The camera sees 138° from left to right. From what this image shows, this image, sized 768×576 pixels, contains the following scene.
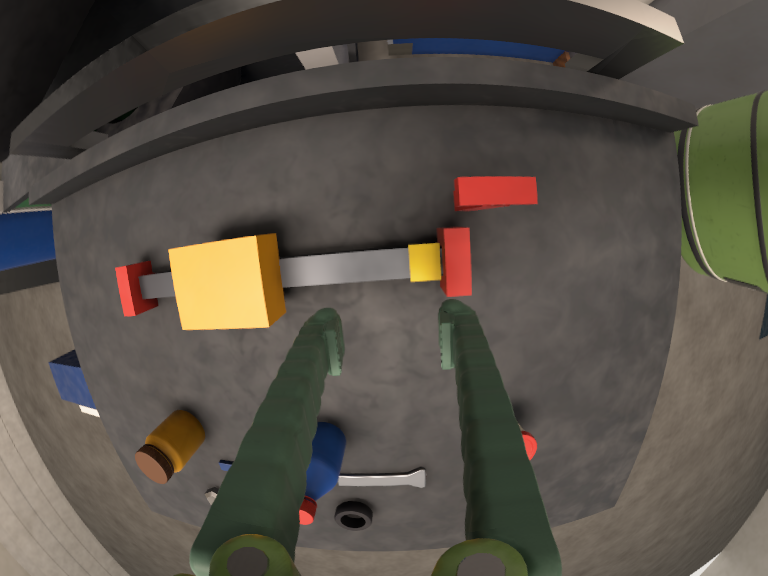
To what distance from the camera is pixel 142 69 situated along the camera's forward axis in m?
0.174

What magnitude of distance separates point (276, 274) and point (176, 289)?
0.354 feet

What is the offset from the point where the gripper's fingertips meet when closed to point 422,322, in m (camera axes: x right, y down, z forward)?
(0.039, 0.006, 0.124)

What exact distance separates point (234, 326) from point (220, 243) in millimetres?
80

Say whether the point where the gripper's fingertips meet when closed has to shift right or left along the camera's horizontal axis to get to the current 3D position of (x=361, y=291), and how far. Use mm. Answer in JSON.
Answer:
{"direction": "left", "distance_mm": 30}

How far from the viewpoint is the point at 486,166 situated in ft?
1.041

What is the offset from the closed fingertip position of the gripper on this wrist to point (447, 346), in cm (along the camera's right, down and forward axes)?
(3.5, 0.4, -3.7)

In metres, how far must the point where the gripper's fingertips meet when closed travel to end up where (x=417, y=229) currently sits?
0.143

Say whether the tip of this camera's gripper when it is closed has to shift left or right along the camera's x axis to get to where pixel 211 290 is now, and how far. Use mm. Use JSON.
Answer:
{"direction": "left", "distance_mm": 169}

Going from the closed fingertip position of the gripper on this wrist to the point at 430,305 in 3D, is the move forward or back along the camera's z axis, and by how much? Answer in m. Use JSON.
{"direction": "forward", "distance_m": 0.119}

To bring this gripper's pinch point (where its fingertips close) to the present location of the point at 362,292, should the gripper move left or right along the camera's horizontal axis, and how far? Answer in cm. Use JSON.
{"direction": "left", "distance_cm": 2.9}

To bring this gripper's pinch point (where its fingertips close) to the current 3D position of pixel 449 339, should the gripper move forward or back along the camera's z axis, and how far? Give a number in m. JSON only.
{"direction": "back", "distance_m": 0.038}

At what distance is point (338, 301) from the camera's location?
353mm

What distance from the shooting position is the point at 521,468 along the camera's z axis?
2.75 inches

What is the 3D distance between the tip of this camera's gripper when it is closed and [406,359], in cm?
14.5

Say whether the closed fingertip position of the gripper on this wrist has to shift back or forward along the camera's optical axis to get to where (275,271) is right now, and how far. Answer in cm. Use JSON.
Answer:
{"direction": "forward", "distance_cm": 7.3}

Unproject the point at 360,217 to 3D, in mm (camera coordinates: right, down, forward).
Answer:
(-25, -75, 334)

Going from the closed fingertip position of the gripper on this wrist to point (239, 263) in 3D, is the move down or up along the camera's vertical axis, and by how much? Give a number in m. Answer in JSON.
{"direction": "up", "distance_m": 0.055}

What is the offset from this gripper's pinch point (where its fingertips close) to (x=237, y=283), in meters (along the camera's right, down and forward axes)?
(-0.139, -0.037, 0.039)

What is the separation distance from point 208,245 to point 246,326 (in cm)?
8.5
